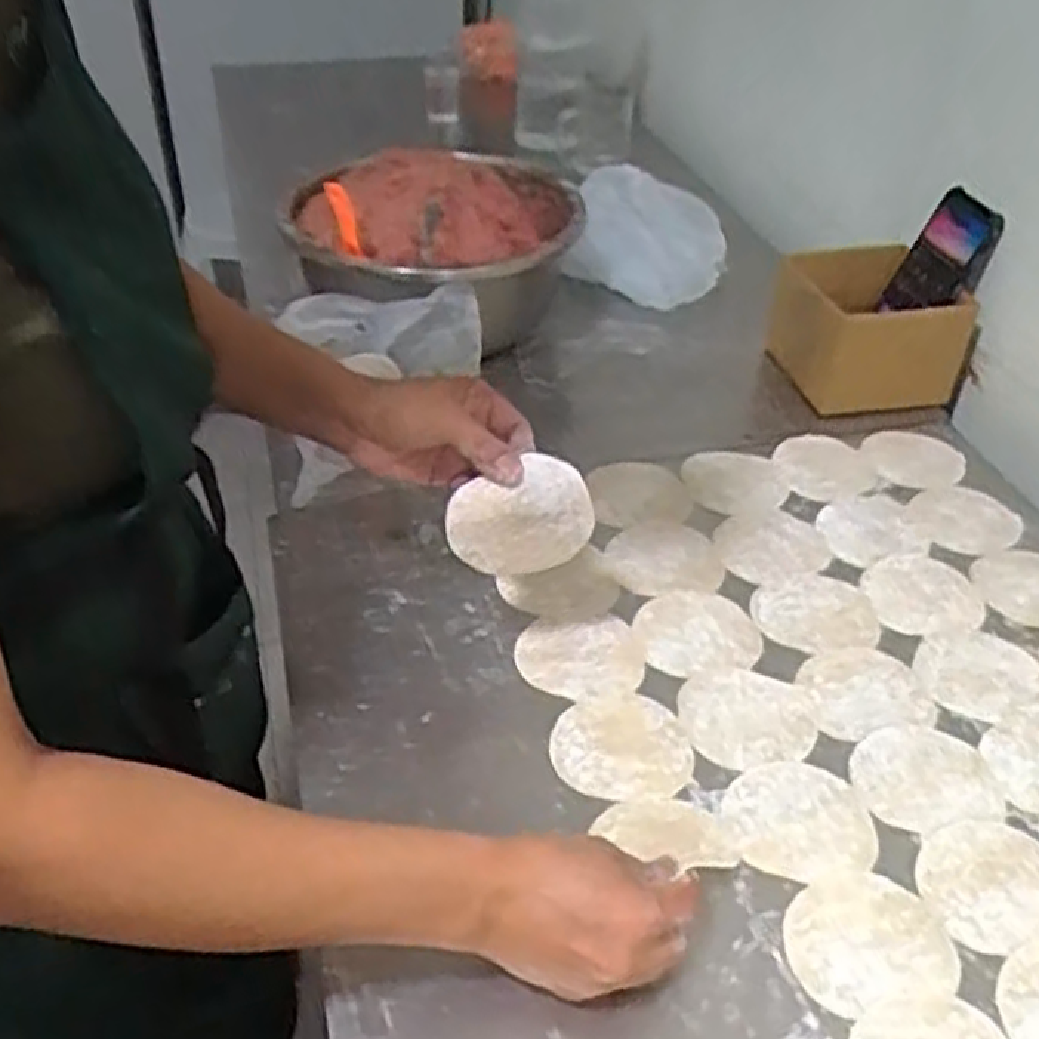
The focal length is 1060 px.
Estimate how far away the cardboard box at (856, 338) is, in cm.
97.9
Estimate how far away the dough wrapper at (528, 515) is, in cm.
64.2
